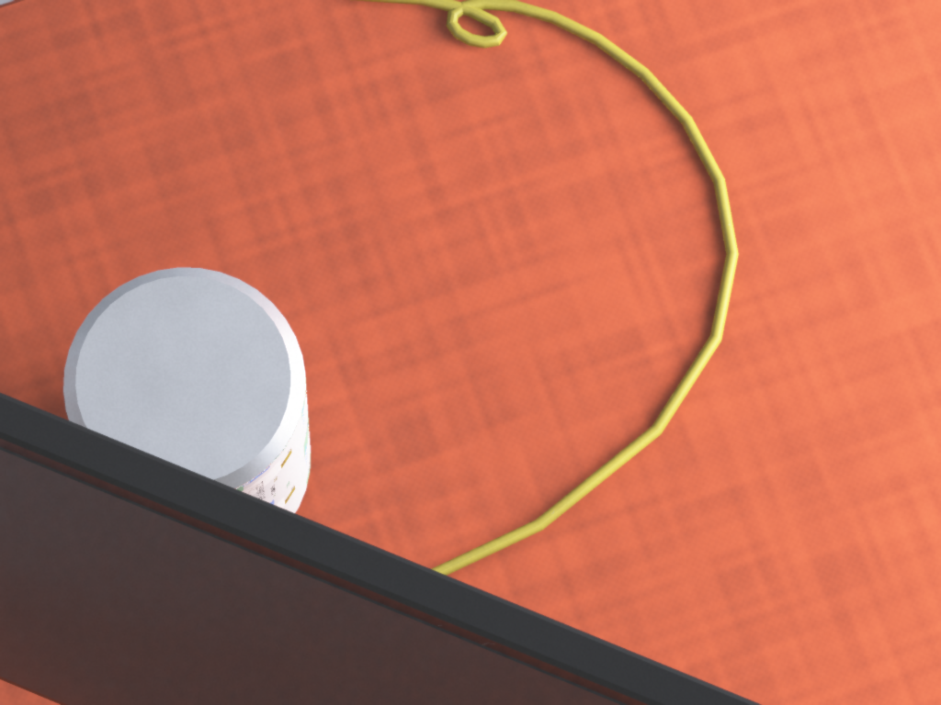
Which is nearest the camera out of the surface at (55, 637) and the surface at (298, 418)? The surface at (55, 637)
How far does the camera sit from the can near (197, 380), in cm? 102.5 cm
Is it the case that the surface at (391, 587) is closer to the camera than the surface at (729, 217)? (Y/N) Y
